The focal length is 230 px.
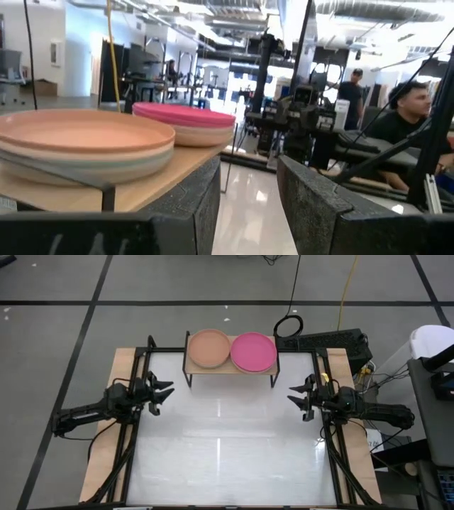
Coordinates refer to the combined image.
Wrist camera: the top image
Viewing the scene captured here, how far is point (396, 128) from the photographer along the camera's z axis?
4.602 ft

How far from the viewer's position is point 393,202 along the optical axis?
669 millimetres

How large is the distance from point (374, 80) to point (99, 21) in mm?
6139

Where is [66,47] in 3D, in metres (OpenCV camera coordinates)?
(-3.571, -1.804, 4.991)

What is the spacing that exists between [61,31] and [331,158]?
608.5 cm

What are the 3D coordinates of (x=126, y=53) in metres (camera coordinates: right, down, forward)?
(-1.814, -1.346, 4.023)

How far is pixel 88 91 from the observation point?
5328mm

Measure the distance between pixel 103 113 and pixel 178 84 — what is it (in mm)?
4506

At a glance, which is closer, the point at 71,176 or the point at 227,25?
the point at 71,176

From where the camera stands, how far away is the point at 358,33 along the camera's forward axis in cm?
464.5

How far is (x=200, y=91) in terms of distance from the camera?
15.343 ft

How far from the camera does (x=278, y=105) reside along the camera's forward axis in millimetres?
610

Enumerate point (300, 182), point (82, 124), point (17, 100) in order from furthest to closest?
point (17, 100) > point (82, 124) > point (300, 182)

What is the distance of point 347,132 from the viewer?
1329 mm

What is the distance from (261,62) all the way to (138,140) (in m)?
0.976

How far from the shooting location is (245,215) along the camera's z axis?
1.610 feet

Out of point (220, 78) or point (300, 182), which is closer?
point (300, 182)

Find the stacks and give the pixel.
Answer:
(84, 141)
